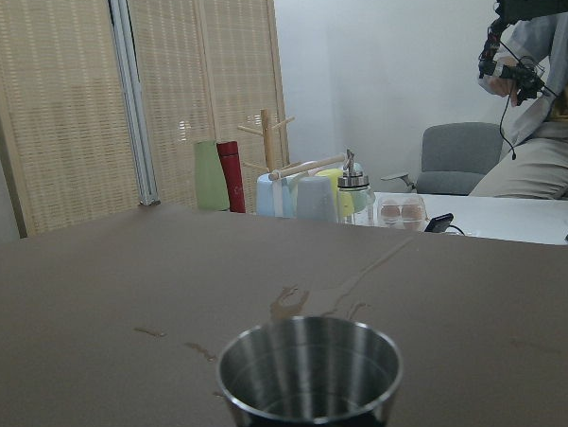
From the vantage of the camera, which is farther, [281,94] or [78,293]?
[281,94]

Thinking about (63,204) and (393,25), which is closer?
(63,204)

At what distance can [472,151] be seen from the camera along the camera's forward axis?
85.18 inches

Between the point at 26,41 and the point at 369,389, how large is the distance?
137.0 centimetres

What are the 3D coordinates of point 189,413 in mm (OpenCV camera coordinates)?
(-59, 125, 275)

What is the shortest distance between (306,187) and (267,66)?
1.352 meters

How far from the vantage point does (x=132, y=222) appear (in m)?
0.841

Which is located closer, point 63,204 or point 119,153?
point 63,204

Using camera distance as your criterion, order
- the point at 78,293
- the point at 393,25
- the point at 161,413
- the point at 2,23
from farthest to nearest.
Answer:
the point at 393,25 → the point at 2,23 → the point at 78,293 → the point at 161,413

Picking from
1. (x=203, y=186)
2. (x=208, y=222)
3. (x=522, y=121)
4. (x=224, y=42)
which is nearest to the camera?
(x=208, y=222)

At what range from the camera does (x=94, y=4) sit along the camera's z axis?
1.335 meters

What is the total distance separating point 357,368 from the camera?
214 mm

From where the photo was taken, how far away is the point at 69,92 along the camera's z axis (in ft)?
4.287

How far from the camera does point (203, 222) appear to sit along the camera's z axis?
2.548 ft

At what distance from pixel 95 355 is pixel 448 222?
662 millimetres

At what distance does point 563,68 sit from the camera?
1.307 metres

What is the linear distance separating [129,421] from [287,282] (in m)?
0.228

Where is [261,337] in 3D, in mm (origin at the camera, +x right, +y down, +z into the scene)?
(-11, 61, 216)

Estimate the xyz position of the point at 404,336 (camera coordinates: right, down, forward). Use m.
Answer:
(0.093, 0.095, 0.339)

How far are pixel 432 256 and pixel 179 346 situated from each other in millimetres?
300

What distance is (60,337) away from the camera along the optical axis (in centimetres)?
39.6

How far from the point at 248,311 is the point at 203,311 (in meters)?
0.044

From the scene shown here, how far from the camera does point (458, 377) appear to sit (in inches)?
11.16
